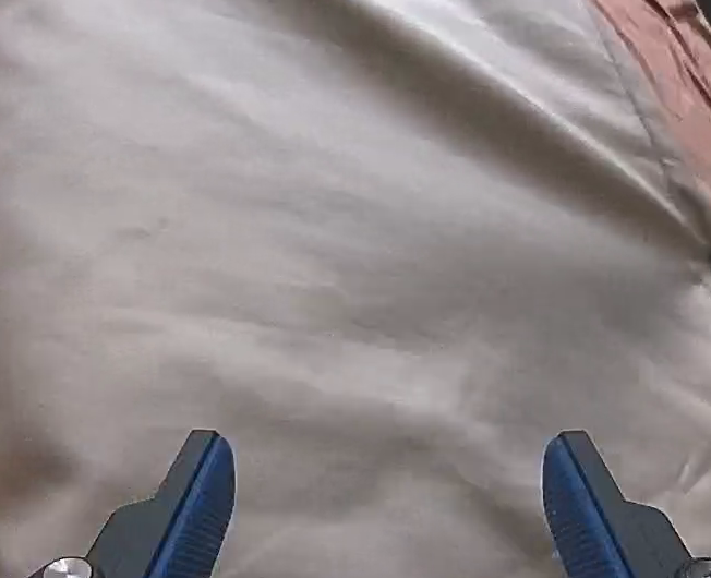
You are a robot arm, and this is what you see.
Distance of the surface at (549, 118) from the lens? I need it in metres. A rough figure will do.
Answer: 0.23 m
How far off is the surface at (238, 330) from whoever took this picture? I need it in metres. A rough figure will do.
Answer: 0.16 m
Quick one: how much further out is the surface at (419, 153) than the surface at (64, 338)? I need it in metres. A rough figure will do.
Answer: 0.06 m
